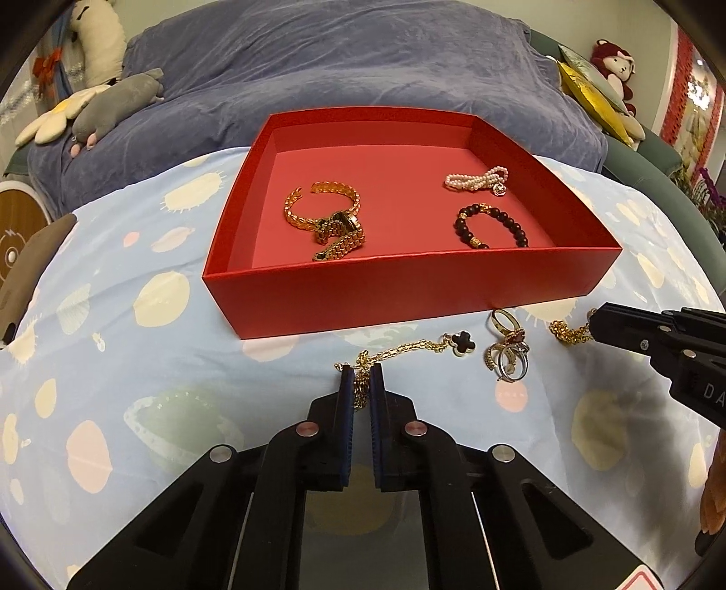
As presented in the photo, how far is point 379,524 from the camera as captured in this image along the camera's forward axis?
8.8 cm

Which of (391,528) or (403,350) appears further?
(403,350)

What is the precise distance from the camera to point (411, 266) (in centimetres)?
11.3

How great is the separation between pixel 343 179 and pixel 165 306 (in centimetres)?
17.8

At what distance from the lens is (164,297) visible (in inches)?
5.87

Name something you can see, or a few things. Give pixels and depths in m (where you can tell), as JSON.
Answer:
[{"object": "gold clover necklace", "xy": [409, 350]}, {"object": "red box", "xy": [409, 295], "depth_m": 0.128}]

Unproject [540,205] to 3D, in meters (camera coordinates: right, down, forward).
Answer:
(0.155, -0.088, 0.202)

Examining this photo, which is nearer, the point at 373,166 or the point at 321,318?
the point at 321,318

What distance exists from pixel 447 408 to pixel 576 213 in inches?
6.92

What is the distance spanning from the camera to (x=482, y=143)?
26.3 cm

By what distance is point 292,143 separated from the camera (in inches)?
10.52

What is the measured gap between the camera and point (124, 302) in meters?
0.144

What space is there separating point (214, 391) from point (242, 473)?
6.9 centimetres

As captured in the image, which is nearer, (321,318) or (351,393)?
(351,393)

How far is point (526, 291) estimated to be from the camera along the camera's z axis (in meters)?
0.143

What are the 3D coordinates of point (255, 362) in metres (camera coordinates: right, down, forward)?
(-0.054, 0.028, 0.129)

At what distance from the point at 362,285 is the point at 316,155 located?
214mm

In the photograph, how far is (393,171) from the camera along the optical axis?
0.804ft
